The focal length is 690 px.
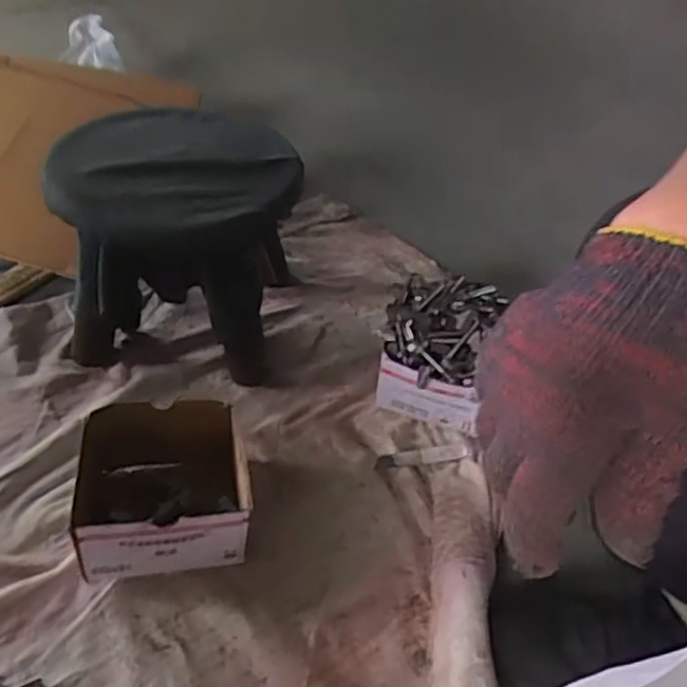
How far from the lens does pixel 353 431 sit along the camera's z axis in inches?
30.21

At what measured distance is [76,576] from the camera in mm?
605

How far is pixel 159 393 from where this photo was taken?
0.773 meters

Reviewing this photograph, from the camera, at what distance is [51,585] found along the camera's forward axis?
0.606m

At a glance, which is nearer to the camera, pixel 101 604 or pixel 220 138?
pixel 101 604

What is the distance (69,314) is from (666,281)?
0.760 m

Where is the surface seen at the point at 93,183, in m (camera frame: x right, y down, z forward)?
(-0.247, -0.158, 0.683)

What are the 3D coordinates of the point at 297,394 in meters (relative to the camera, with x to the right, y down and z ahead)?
(-0.054, 0.060, 0.805)

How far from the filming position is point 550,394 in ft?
0.849

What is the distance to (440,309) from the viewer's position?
74.2 centimetres

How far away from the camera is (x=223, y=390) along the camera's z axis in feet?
2.607

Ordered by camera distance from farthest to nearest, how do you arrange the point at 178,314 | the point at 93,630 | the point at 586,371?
the point at 178,314 > the point at 93,630 > the point at 586,371

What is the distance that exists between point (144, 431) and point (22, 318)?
298 millimetres

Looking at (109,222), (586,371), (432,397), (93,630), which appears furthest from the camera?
(432,397)

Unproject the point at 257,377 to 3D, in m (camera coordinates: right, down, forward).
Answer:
(-0.101, 0.040, 0.810)

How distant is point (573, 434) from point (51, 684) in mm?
500

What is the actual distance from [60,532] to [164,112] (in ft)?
1.552

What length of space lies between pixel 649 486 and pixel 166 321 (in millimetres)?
706

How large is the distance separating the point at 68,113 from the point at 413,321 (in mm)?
636

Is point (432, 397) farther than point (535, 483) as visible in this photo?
Yes

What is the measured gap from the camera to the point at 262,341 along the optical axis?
828 millimetres

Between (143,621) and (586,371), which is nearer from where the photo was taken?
(586,371)

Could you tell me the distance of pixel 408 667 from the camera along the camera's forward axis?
583 mm
